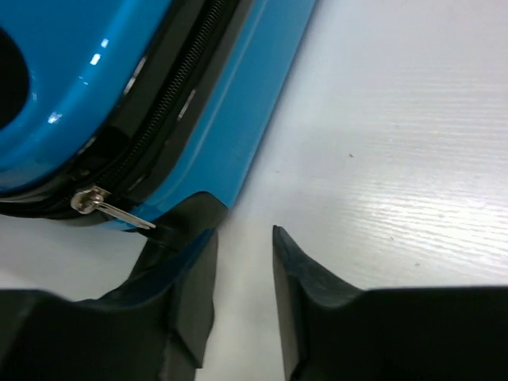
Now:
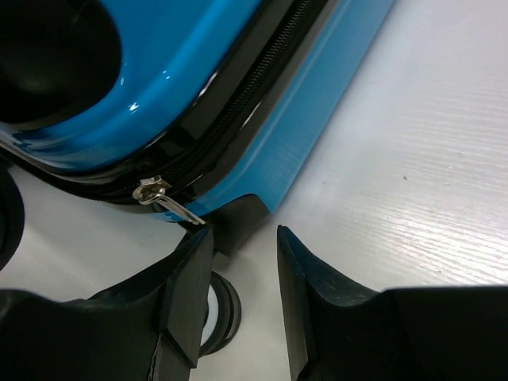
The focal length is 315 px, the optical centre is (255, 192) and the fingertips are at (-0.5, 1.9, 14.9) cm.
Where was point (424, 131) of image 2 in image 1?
[363, 109]
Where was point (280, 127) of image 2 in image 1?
[222, 117]
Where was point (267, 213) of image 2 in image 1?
[225, 209]
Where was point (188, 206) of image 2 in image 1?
[137, 209]
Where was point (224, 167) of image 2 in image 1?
[166, 165]
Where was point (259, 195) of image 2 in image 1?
[212, 192]
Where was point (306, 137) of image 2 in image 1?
[252, 128]
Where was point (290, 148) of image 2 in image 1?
[236, 140]
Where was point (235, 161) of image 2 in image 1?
[177, 157]
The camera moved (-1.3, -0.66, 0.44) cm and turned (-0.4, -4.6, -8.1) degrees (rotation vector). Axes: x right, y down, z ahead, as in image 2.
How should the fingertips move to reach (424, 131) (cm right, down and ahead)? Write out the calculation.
Match in image 1: (363, 109)
Lens distortion: small, but the parallax is too slight for a reliable depth
Estimated depth ≈ 22.0 cm
Right of the camera = (x − centre x) × depth / focal length = (424 − 255) × 22.0 / 315 = 11.8 cm
Down from the camera = (y − centre y) × depth / focal length = (131 − 192) × 22.0 / 315 = -4.3 cm
Offset = (right, down, depth) − fingertips = (11.8, -4.3, 22.0) − (-0.5, 1.9, 14.9) = (12.3, -6.2, 7.1) cm
Between the fingers? no
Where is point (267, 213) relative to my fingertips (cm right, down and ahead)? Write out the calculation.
Match in image 1: (225, 209)
Lens distortion: small, but the parallax is too slight for a reliable depth
Estimated depth ≈ 20.9 cm
Right of the camera = (x − centre x) × depth / focal length = (267 − 255) × 20.9 / 315 = 0.8 cm
Down from the camera = (y − centre y) × depth / focal length = (213 − 192) × 20.9 / 315 = 1.4 cm
Offset = (right, down, depth) − fingertips = (0.8, 1.4, 20.9) − (-0.5, 1.9, 14.9) = (1.3, -0.5, 6.0) cm
Between the fingers? no
